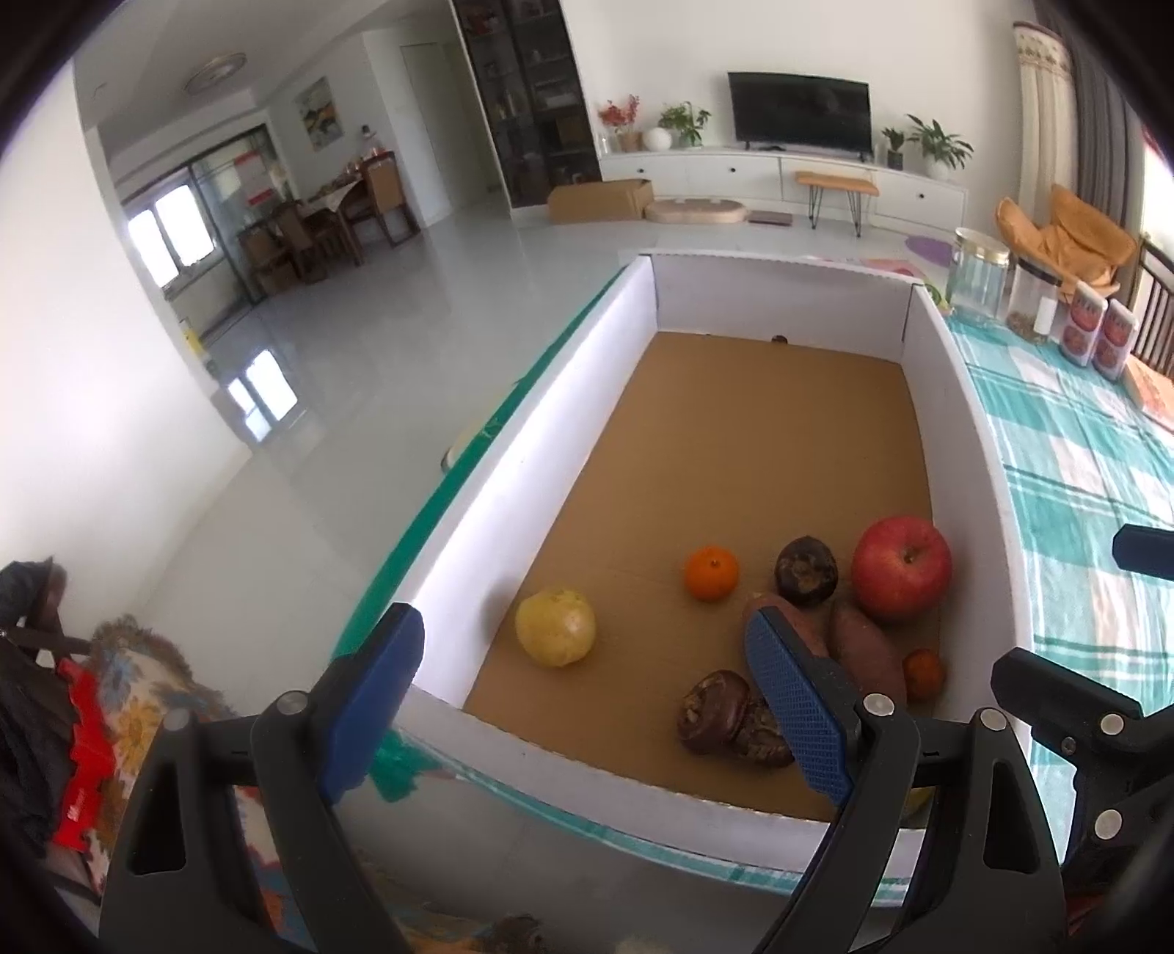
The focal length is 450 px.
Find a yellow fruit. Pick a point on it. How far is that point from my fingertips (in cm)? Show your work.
Where the fingertips would meet: at (580, 603), depth ≈ 13.1 cm
Yellow fruit: at (555, 626), depth ≈ 24.4 cm
Ahead = object depth - fingertip depth = 24.4 - 13.1 = 11.3 cm
Right of the fingertips ≈ -1.4 cm
Down from the fingertips ≈ 4.4 cm
Distance = √(ahead² + right² + down²) = √(11.3² + (-1.4)² + 4.4²) = 12.2 cm
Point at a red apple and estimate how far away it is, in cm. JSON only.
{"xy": [901, 567], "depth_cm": 20.6}
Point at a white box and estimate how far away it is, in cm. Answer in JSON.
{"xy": [558, 419], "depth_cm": 31.0}
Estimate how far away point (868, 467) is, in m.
0.31
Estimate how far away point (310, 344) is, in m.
2.33
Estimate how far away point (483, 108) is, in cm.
237.2
